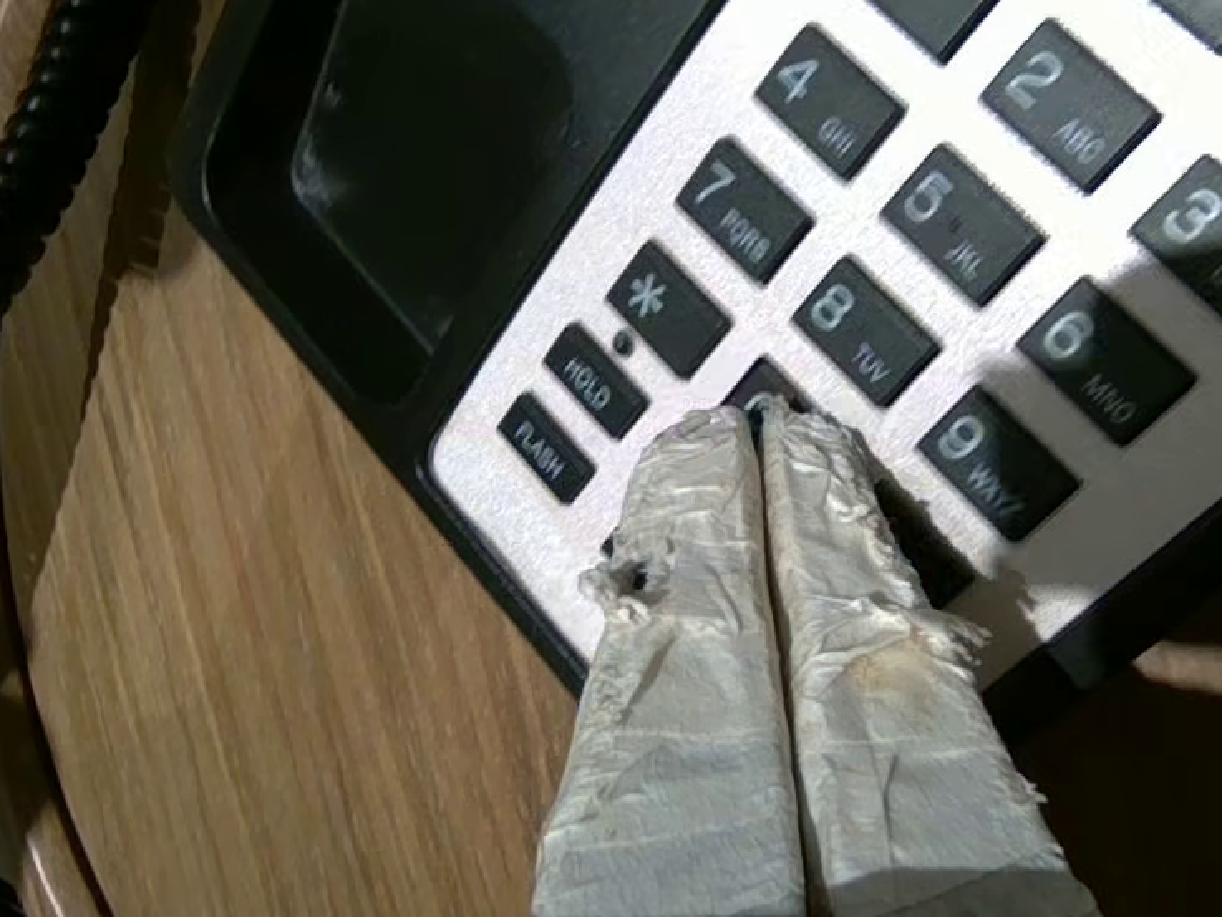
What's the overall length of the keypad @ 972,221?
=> My estimate is 0.015 meters.
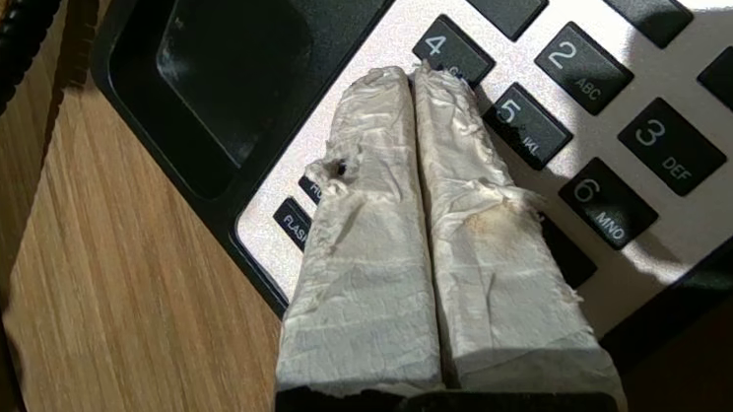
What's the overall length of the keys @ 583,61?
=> My estimate is 0.015 meters.
